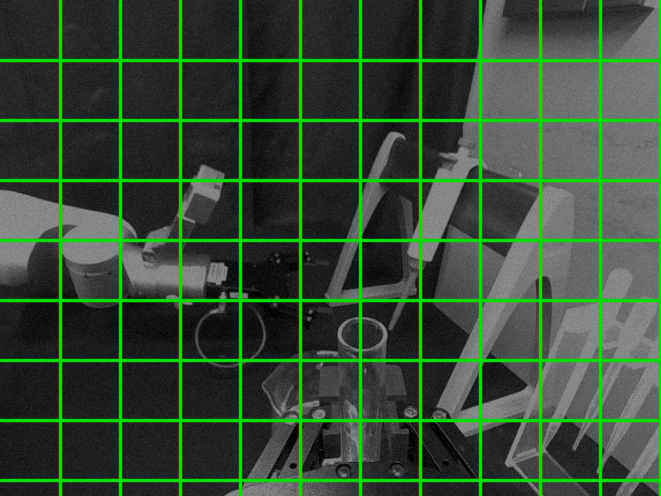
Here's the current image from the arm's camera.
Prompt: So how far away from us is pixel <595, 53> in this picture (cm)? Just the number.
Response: 67.6

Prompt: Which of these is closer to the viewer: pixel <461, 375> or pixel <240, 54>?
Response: pixel <461, 375>

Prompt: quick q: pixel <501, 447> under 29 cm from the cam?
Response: no

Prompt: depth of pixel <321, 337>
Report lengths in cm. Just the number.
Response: 58.2

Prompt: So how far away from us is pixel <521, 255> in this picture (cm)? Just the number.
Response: 36.0

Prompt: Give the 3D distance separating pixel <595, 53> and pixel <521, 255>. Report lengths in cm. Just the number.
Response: 53.6

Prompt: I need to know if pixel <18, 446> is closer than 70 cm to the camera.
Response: yes

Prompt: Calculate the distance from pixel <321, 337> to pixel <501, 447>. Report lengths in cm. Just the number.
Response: 26.1

